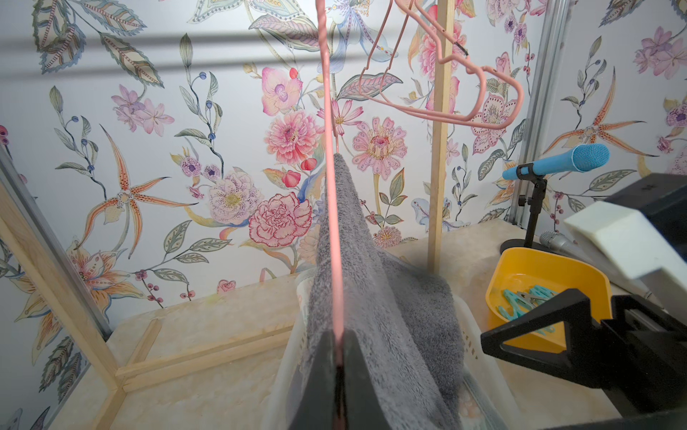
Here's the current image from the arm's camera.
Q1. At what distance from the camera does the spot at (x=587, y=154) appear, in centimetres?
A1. From where the picture was taken, the spot at (x=587, y=154) is about 42.8 cm away.

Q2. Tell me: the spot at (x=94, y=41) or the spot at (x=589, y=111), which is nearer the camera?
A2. For the spot at (x=94, y=41) versus the spot at (x=589, y=111), closer to the camera is the spot at (x=94, y=41).

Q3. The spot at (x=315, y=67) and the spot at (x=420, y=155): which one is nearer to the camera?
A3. Between the spot at (x=315, y=67) and the spot at (x=420, y=155), the one closer to the camera is the spot at (x=315, y=67).

